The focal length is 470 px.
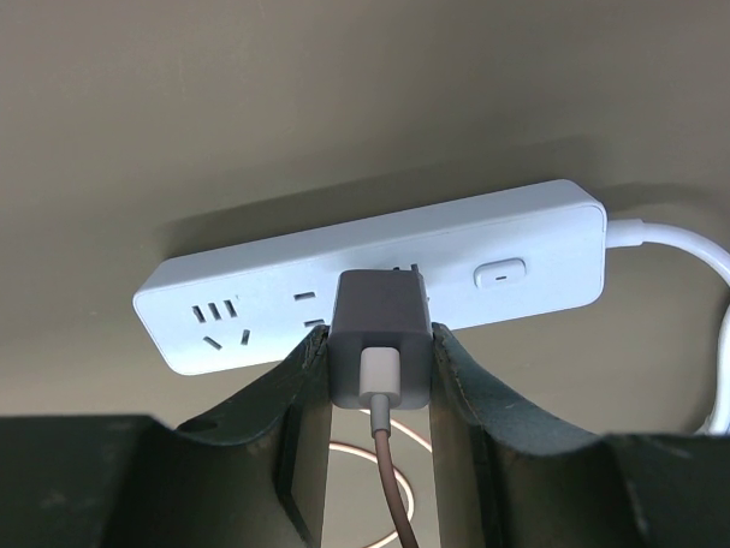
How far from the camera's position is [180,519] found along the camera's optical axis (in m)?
0.05

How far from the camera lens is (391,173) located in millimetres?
177

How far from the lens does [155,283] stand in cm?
17.8

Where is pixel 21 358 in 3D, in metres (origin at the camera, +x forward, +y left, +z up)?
(0.227, 0.165, -0.041)

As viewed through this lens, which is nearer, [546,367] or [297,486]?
[297,486]

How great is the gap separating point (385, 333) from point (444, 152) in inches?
3.12

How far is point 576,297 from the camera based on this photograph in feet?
0.57

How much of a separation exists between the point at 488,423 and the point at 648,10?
0.15 meters

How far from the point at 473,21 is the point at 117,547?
16.3 centimetres

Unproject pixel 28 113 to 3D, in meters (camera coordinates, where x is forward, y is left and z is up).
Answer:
(0.168, 0.119, 0.057)

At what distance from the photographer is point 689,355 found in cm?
22.1

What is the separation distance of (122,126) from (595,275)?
18.0 centimetres

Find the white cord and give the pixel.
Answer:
(701, 248)

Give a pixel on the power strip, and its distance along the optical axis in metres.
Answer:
[516, 244], 0.163 metres

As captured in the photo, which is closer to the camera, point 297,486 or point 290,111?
point 297,486

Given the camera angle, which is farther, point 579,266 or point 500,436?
point 579,266

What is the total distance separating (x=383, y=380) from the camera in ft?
0.40

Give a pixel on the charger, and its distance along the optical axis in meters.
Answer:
(378, 335), 0.128 meters

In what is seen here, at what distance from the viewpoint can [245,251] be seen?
7.17 inches

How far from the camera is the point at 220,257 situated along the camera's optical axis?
0.18 metres

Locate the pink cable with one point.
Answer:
(396,516)
